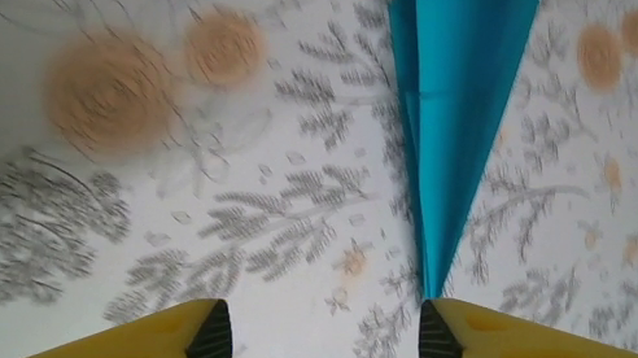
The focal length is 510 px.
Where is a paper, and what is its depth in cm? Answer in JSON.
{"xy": [462, 16], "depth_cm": 21.7}
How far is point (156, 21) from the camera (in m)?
0.173
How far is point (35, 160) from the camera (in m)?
0.154
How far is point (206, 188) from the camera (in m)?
0.178
